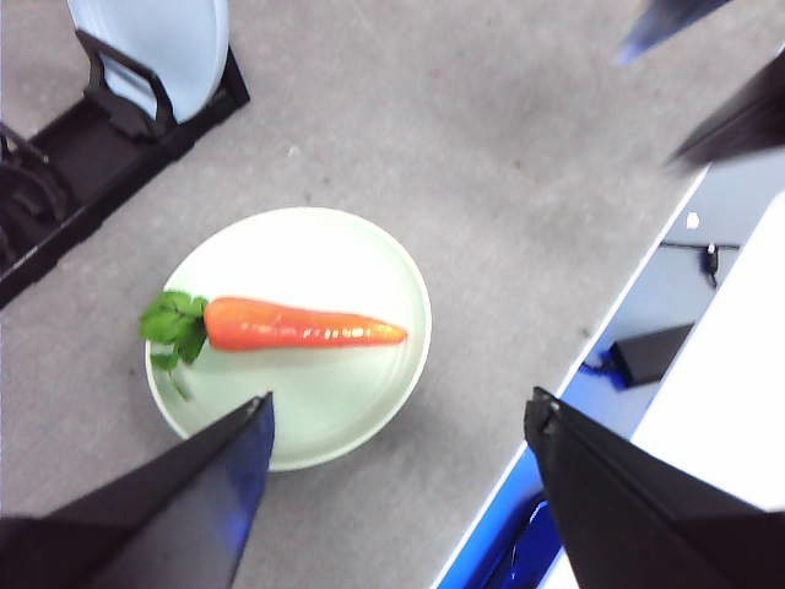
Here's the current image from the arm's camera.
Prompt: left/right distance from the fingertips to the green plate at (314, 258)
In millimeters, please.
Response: 68 mm left.

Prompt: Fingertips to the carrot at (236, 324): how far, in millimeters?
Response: 282 mm.

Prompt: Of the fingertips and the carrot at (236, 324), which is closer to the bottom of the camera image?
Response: The fingertips.

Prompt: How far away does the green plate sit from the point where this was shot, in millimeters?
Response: 434 mm.

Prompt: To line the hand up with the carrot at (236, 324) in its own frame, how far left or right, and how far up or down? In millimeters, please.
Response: 116 mm left; 84 mm down.

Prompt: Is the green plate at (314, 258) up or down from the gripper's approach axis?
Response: Down.

